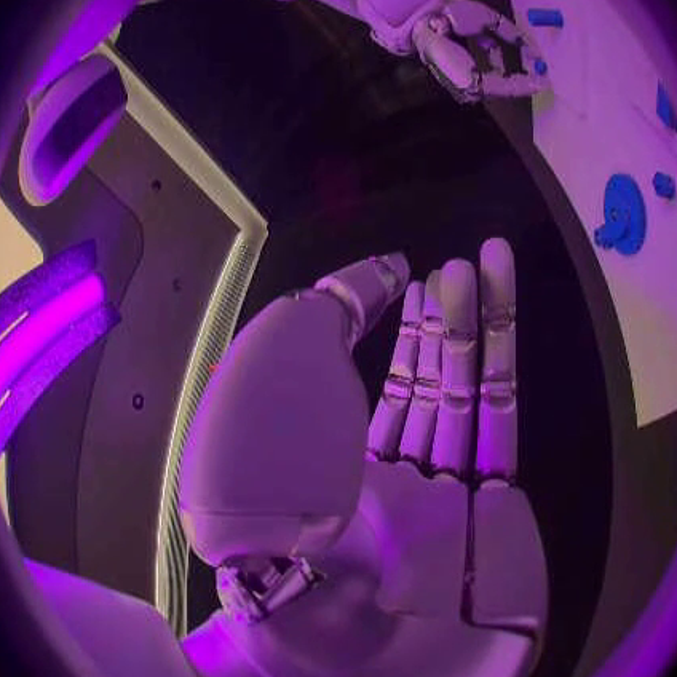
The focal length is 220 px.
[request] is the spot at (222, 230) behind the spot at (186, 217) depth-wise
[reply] Yes.
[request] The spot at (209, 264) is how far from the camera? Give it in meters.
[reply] Roughly 1.49 m.
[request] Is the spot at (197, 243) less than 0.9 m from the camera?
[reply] No.
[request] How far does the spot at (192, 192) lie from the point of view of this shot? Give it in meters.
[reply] Roughly 1.39 m.
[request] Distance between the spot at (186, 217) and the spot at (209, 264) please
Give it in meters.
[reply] Roughly 0.37 m.
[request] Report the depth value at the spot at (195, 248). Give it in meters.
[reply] Roughly 1.41 m.
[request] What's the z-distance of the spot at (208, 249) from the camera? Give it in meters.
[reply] Roughly 1.48 m.
